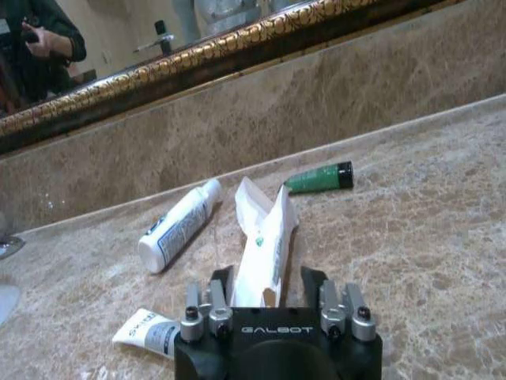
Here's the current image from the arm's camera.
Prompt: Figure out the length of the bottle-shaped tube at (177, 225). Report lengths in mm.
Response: 141

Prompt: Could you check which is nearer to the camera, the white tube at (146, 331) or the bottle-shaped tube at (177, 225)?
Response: white tube

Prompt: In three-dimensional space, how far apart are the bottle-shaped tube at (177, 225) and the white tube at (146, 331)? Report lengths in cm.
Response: 11.7

